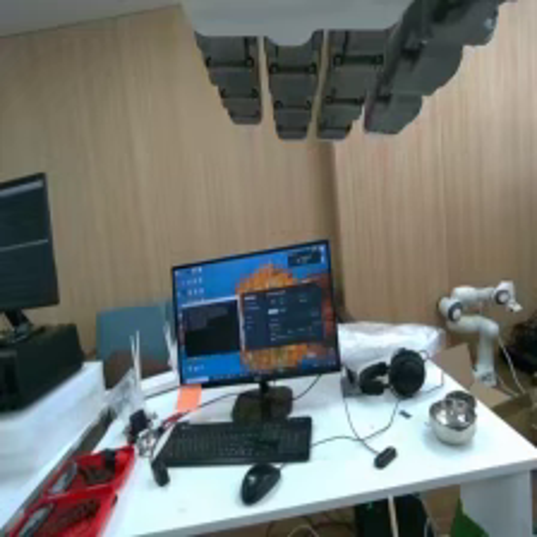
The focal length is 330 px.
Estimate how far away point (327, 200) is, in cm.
276.9
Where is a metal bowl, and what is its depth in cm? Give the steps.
Position in the image: (454, 430)
Edge pixels: (430, 421), (475, 421)
Span in the image = 475 − 430 = 45 px
True span ≈ 10.6 cm
Depth = focal length × true span / span in the image = 330 × 10.6 / 45 = 77.7 cm
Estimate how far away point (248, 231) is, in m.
2.768
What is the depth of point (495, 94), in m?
2.703
